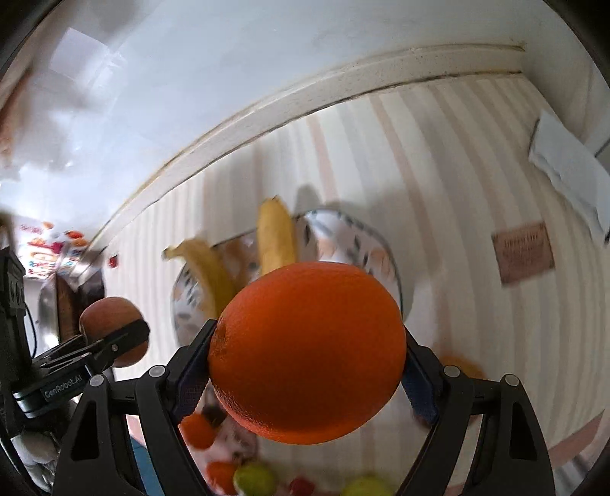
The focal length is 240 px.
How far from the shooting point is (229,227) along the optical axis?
29.1 centimetres

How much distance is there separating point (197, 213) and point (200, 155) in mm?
89

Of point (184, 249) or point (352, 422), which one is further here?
point (184, 249)

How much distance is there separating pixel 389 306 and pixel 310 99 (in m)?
0.27

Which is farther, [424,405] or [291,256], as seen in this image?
[291,256]

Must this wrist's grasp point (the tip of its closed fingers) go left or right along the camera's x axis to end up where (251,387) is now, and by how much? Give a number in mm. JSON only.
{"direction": "left", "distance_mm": 19}

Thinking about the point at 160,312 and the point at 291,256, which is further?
the point at 160,312

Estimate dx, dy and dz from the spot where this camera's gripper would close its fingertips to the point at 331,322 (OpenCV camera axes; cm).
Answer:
(0.8, -1.6, -5.3)

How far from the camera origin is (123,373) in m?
0.40

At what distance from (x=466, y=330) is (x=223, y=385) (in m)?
0.20

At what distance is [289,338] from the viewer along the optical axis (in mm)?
74

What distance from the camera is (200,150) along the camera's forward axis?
296mm

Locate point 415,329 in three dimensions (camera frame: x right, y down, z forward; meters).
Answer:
(0.099, 0.062, 0.187)

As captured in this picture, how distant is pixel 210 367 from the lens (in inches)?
3.35

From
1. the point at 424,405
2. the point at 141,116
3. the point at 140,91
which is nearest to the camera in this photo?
the point at 424,405

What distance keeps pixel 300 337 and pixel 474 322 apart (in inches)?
7.06

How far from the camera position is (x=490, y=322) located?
15.7cm

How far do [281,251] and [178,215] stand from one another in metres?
0.25

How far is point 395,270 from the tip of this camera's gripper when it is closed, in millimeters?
89

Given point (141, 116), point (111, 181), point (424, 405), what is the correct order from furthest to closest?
point (111, 181), point (141, 116), point (424, 405)

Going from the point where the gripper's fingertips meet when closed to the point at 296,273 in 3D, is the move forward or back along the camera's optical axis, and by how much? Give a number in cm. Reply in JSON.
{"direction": "back", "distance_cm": 3.9}

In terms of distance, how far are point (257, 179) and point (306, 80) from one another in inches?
5.57

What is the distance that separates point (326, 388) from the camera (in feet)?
0.23

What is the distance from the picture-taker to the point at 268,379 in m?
0.07

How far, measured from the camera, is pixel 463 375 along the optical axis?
0.06m

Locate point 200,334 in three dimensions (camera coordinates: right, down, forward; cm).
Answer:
(-4.7, 3.4, 9.7)

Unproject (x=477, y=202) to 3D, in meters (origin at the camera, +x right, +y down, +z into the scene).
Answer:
(0.164, -0.054, 0.174)
